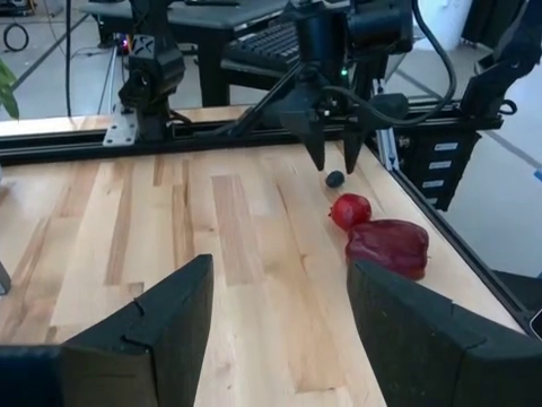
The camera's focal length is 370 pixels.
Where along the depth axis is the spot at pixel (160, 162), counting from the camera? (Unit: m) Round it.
0.58 m.
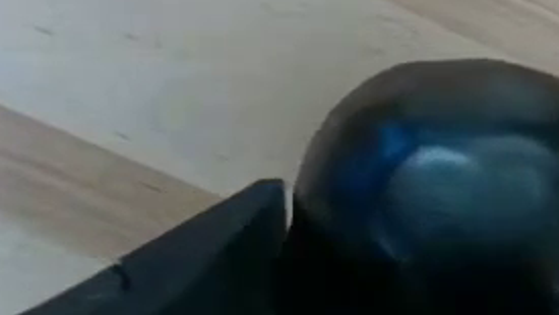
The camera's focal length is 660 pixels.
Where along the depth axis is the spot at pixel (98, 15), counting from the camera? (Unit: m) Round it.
0.12 m.
